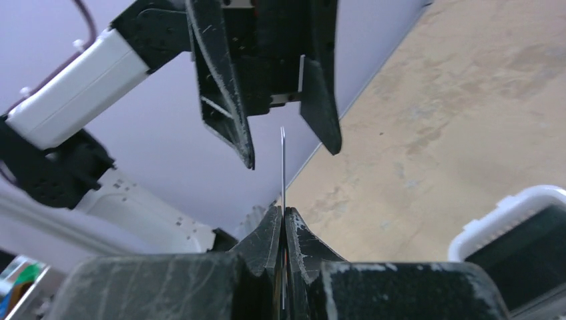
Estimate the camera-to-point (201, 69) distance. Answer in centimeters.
21.4

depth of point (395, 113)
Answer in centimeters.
53.6

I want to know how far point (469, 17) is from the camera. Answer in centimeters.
51.8

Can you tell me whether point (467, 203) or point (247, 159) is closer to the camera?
point (247, 159)

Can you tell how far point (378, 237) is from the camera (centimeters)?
40.2

